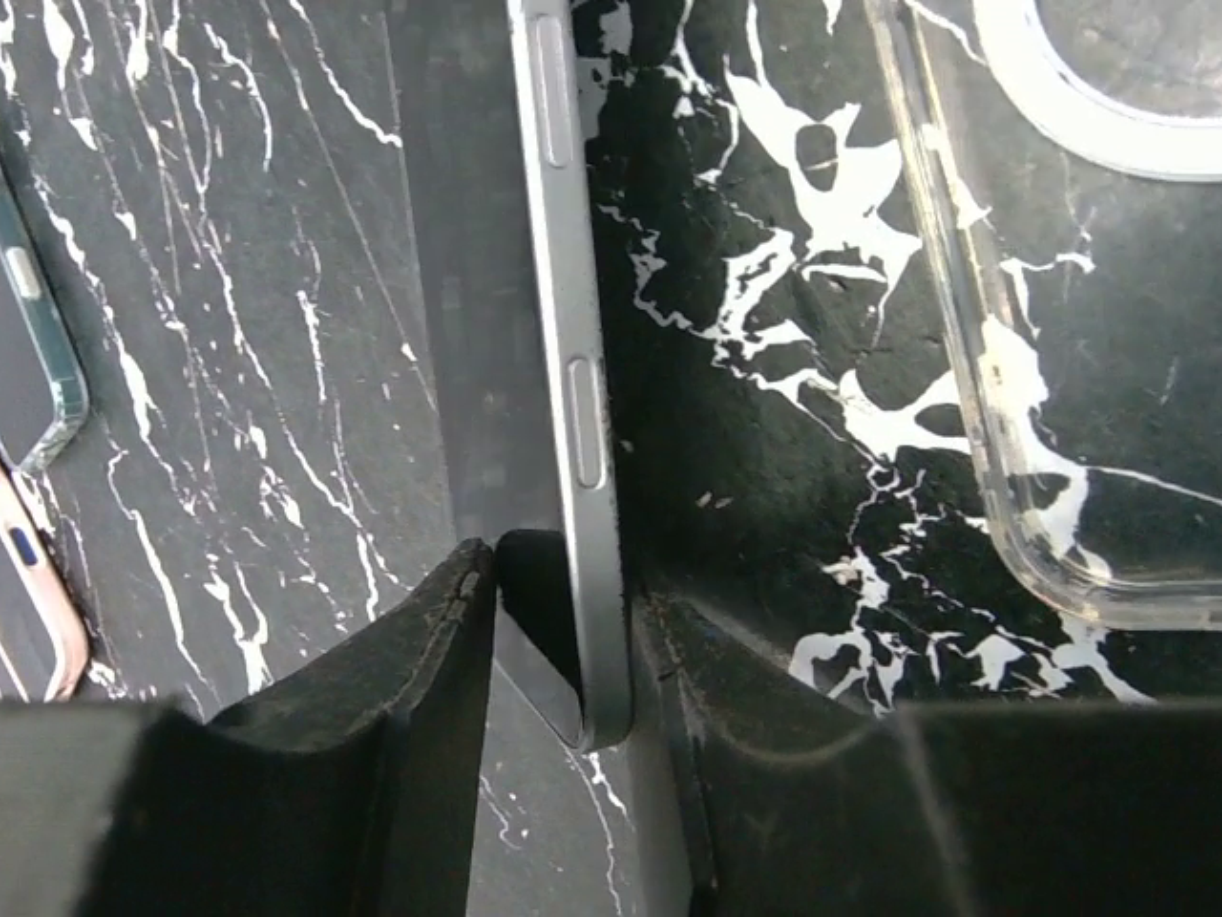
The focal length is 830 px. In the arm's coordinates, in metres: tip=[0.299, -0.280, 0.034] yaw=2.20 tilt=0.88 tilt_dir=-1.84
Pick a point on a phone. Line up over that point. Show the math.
Phone: pixel (2, 314)
Where the gripper would land: (550, 564)
Offset right in the picture ~ -0.251 m
Offset up in the picture ~ 0.038 m
Picture right, in the arm's axes = (cos(yaw), sin(yaw)) = (cos(2.20), sin(2.20)) = (-0.589, 0.808)
Picture up, in the arm's axes = (-sin(yaw), cos(yaw)) = (-0.808, -0.589)
Move = offset right * picture right + offset up * picture up = -0.251 * (-0.589, 0.808) + 0.038 * (-0.808, -0.589) = (0.117, -0.225) m
Goal = tip + move = (0.299, -0.280) + (0.117, -0.225) = (0.416, -0.505) m
Length of the move = sqrt(0.117**2 + (-0.225)**2) = 0.254 m
Lined up already (within 0.02 m)? 0.254 >= 0.02, so no
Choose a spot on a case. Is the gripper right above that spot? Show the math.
Case: pixel (1142, 134)
Where the gripper would land: (550, 564)
Offset right in the picture ~ 0.080 m
Offset up in the picture ~ 0.068 m
Picture right, in the arm's axes = (cos(yaw), sin(yaw)) = (cos(2.20), sin(2.20)) = (-0.589, 0.808)
Picture up, in the arm's axes = (-sin(yaw), cos(yaw)) = (-0.808, -0.589)
Move = offset right * picture right + offset up * picture up = 0.080 * (-0.589, 0.808) + 0.068 * (-0.808, -0.589) = (-0.102, 0.025) m
Goal = tip + move = (0.299, -0.280) + (-0.102, 0.025) = (0.197, -0.255) m
Length of the move = sqrt((-0.102)**2 + 0.025**2) = 0.105 m
Lined up (within 0.02 m)? 0.105 >= 0.02, so no
